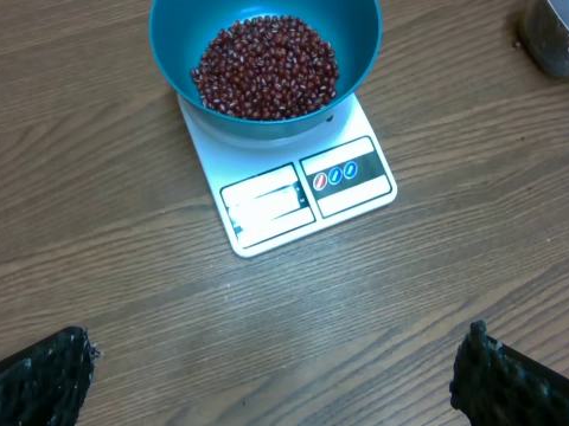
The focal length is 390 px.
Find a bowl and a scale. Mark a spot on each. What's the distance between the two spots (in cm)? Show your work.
Bowl: pixel (187, 21), depth ≈ 31.0 cm
Scale: pixel (295, 184), depth ≈ 33.0 cm
Offset in the image plane ≈ 15.7 cm
Depth offset = 33.0 − 31.0 = 2.0 cm
Straight-line distance = √(offset in the image plane² + depth offset²) = √(15.7² + 2.0²) = 15.8 cm
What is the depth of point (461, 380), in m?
0.094
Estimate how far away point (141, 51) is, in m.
0.386
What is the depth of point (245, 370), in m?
0.308
